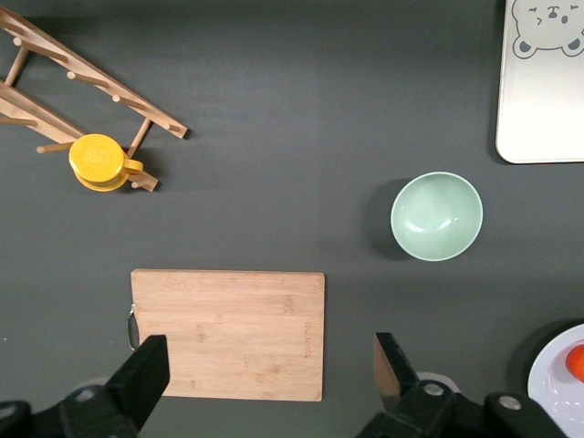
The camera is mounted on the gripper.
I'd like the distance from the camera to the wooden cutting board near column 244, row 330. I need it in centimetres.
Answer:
61.3
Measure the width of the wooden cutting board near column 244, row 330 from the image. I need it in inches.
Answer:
12.7
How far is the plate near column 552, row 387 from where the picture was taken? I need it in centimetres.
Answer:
59.8
